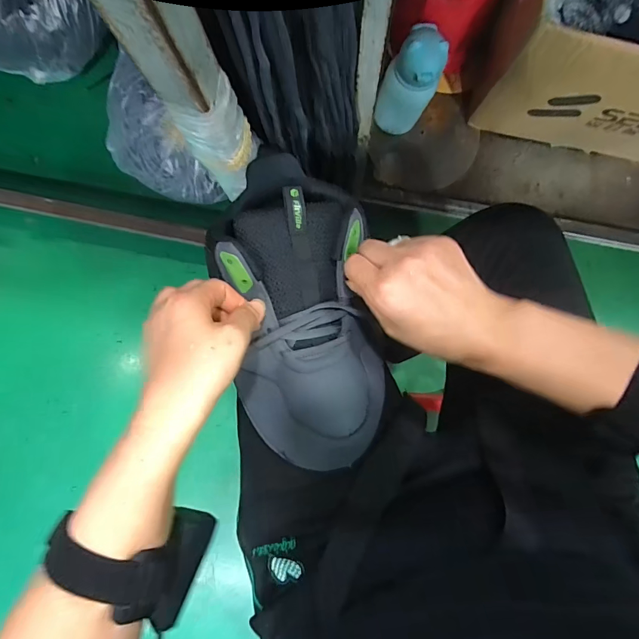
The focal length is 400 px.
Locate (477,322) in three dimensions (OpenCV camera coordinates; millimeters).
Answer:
(105, 2, 264)

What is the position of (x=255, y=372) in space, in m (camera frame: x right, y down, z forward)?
(-0.056, 0.047, 0.348)

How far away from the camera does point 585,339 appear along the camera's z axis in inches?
9.94

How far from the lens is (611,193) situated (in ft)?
2.34

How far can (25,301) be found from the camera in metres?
0.86

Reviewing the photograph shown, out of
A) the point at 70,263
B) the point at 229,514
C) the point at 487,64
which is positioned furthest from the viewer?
the point at 70,263

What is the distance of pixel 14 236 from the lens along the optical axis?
861 millimetres

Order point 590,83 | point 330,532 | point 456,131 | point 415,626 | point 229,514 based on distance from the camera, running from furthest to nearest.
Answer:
point 456,131 > point 590,83 > point 229,514 > point 330,532 > point 415,626

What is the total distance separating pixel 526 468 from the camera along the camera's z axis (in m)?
0.34

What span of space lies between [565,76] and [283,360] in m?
0.53

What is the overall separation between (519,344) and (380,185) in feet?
1.70

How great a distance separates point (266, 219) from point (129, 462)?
0.20m

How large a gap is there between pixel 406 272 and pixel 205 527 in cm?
23.2

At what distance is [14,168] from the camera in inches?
35.80

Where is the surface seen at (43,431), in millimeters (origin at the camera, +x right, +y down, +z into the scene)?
(-600, 243, 866)

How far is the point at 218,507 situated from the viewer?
40.1 centimetres

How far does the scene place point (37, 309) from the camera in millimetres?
861

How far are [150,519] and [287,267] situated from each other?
0.20m

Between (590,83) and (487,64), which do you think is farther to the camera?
(487,64)

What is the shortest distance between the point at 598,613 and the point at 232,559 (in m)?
0.31

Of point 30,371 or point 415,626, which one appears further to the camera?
point 30,371

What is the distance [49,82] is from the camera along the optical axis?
0.86 metres

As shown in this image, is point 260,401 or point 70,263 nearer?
point 260,401
